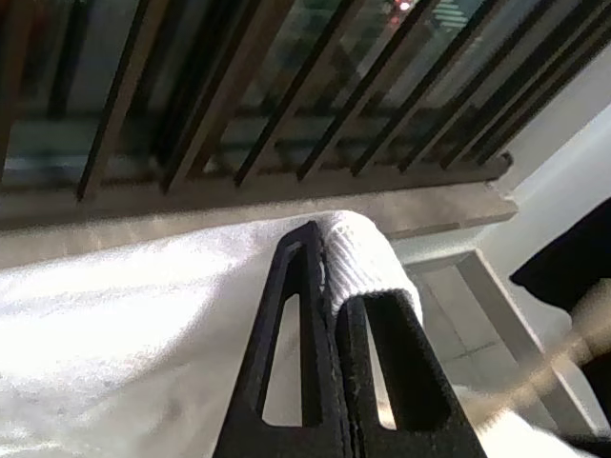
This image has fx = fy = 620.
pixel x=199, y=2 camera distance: 75.2cm
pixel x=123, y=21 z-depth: 70.8cm
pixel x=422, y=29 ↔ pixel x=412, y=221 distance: 43.2cm
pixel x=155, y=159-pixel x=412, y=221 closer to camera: pixel x=155, y=159
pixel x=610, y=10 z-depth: 107.3cm
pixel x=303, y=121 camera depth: 98.4cm
